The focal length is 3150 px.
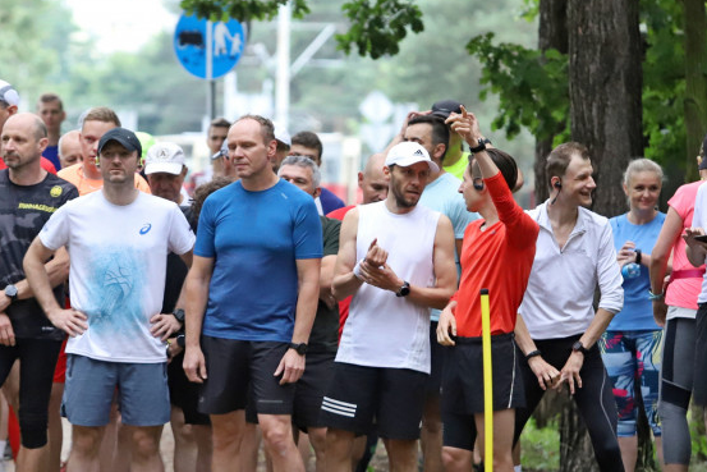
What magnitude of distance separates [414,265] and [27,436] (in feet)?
7.82

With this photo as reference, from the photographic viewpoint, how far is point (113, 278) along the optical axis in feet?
55.8

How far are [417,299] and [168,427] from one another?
1853cm

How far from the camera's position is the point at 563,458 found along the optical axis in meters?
22.3

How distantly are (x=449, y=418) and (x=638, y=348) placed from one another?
4229 mm

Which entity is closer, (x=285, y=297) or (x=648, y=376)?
(x=285, y=297)

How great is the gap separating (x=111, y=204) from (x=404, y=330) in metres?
1.81

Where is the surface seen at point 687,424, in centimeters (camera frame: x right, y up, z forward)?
(201, -113, 1904)

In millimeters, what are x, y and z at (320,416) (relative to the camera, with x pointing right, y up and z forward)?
(-184, -999, 17452)

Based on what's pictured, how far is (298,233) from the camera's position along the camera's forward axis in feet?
55.5

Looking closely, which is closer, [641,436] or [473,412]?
[473,412]

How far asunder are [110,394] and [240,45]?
1358cm

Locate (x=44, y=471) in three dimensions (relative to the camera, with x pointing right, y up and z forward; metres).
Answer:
(-1.76, -1.34, 17.84)

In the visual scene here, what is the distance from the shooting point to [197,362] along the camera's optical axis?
17.0 metres

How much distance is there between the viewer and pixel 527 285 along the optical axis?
16.5 metres

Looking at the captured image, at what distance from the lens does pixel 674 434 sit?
19038 millimetres

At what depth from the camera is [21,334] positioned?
678 inches

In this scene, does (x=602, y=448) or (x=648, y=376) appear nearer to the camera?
(x=602, y=448)

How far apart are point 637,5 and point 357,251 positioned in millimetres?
5441

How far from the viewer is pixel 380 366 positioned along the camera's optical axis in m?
16.6

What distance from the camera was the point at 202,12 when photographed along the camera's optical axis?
2661 cm
